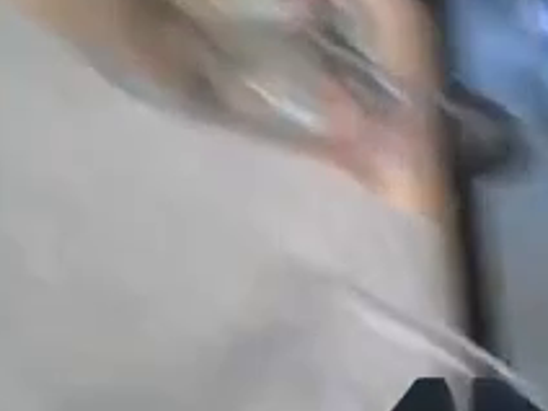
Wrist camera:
> the camera and the spot at pixel 383,213 less than 0.3 metres apart? Return a boolean.
False
> Estimate how far from the lens the spot at pixel 443,192 is. Reply in plain English.
Relative to the camera, the spot at pixel 443,192 sits at a depth of 0.559 metres.
> Between the spot at pixel 443,192 and the spot at pixel 526,314, what's the distance? Reply in plain English.
In the real scene, the spot at pixel 443,192 and the spot at pixel 526,314 are separated by 1.976 metres, point to point.
> When you look at this picture and think about how far things are from the camera, which would you say is nearer, the spot at pixel 166,21 or the spot at pixel 523,407? Reply in plain English.
Looking at the spot at pixel 166,21 and the spot at pixel 523,407, the camera sits closer to the spot at pixel 523,407.
> How far does the spot at pixel 146,174 lie from the point of view of this shot? Reply in plain English.
The camera is separated from the spot at pixel 146,174 by 0.377 metres.
> How far off is the spot at pixel 526,314 from whoever took this picture? Reply in plain English.
The distance between the lens and the spot at pixel 526,314 is 2.402 metres.
> Report the point-to-point distance between the spot at pixel 146,174 and the spot at pixel 345,73. Reply in plain English.
The distance separating the spot at pixel 146,174 and the spot at pixel 345,73 is roughly 0.169 metres.
